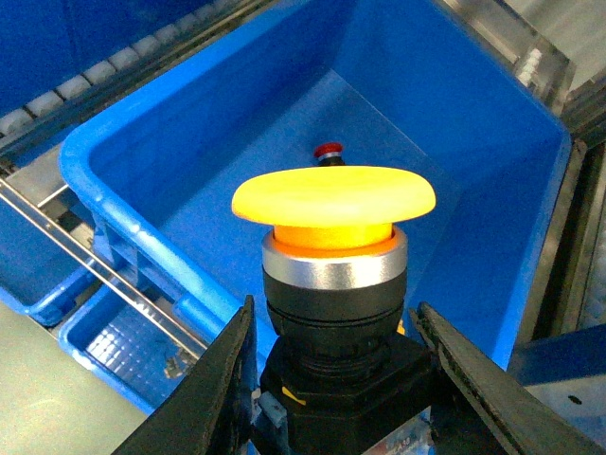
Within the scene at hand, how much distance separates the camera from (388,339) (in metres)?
0.082

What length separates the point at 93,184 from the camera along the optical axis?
0.711ft

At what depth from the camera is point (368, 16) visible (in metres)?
0.474

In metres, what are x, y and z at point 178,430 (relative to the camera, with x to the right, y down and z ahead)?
(-0.020, 0.032, 0.060)

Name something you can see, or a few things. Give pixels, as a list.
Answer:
- box (142,204)

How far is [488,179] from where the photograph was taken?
534 millimetres

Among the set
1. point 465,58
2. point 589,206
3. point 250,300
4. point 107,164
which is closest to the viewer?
point 250,300

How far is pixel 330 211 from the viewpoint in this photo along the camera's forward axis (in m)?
0.067

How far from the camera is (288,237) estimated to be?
0.248 ft

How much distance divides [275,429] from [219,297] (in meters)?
0.147

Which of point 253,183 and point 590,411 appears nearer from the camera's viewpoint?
point 253,183

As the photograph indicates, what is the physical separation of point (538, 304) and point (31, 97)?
731 mm

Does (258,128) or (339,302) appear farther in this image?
(258,128)

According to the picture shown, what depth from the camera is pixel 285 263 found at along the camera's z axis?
73mm

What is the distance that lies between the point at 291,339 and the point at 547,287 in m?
0.681

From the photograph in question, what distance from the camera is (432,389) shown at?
0.082 metres

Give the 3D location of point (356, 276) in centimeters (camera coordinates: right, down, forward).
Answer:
(1.0, 0.8, 7.1)
